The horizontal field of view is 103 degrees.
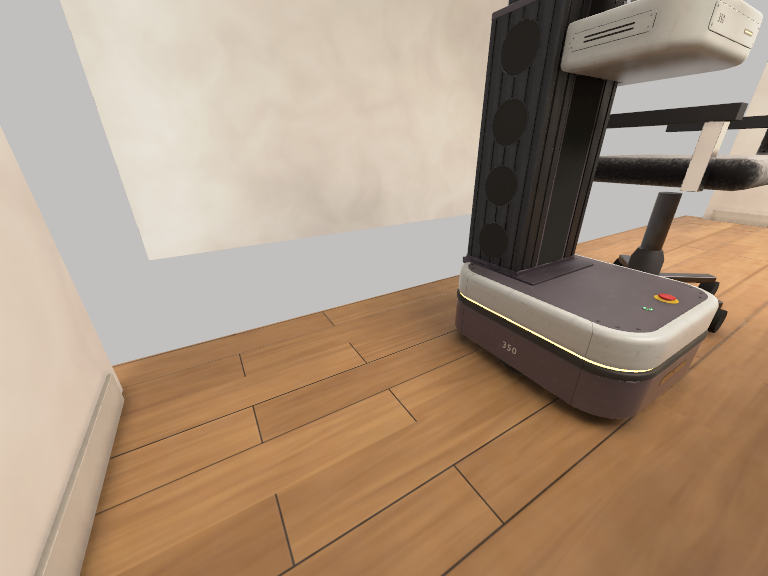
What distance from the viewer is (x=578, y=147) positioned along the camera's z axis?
33.03 inches

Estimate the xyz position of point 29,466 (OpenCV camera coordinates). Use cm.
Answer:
(-51.5, 25.9, 44.4)

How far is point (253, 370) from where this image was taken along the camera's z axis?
3.014 feet

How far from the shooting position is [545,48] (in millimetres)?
698

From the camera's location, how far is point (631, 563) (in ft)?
1.581

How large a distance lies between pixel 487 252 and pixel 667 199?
31.07 inches

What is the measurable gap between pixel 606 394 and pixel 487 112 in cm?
78.6

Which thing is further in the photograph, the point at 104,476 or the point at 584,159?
the point at 584,159

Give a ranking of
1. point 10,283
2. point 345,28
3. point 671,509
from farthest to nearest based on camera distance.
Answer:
point 345,28 → point 671,509 → point 10,283

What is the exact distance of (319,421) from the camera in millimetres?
742

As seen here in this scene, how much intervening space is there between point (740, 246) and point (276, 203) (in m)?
3.109

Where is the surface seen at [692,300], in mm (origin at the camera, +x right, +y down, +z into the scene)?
(766, 31, 758)

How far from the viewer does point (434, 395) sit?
817mm

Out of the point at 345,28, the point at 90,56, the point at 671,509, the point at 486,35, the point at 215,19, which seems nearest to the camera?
the point at 671,509

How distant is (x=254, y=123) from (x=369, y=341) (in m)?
1.665

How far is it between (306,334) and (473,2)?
2.848 meters

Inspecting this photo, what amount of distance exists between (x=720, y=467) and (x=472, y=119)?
2813 millimetres

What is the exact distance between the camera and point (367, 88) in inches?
85.70

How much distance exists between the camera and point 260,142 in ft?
6.425

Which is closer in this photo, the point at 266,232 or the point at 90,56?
the point at 90,56

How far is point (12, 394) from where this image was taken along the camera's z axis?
1.463ft

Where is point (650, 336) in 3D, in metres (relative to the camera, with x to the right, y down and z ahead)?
(0.541, 0.098, 0.620)

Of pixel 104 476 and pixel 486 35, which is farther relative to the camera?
pixel 486 35
